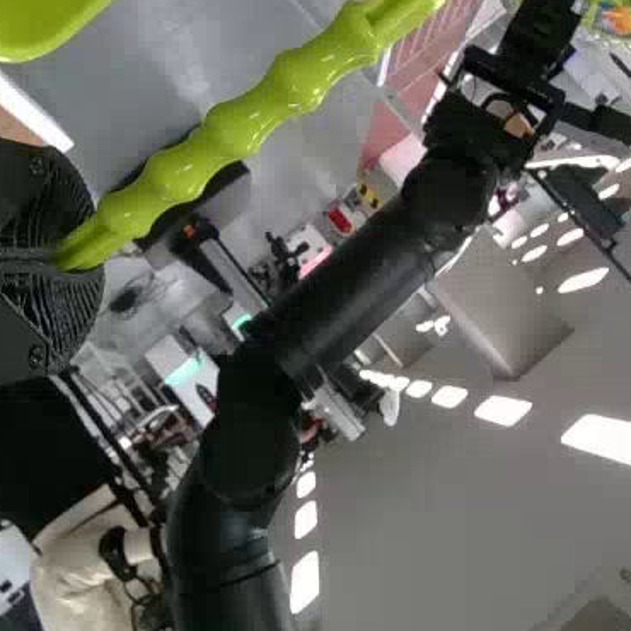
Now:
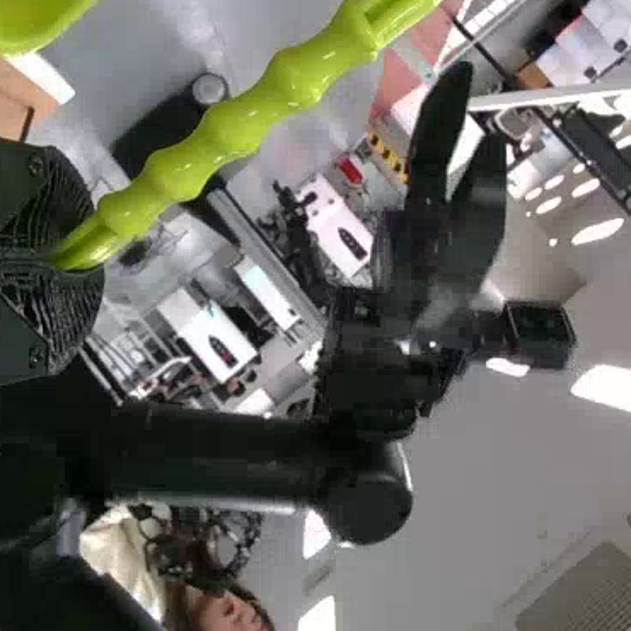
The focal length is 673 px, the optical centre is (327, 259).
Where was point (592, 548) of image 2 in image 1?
[587, 602]
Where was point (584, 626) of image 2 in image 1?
out of view
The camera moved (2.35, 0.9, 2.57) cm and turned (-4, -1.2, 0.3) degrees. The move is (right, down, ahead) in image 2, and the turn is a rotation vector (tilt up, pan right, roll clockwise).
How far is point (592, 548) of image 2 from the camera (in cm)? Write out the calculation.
In image 1: (587, 602)
Lens distortion: small
Without the rotation = (587, 602) rotated by (4, 1.2, -0.3) degrees = (596, 546)
Shift in x = 596 - 592 = 4 px, too small to triangulate
Depth by eye ≈ 287.6 cm
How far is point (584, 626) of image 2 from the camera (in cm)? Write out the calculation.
In image 1: out of view, so can't triangulate
Depth by eye ≈ 250.1 cm
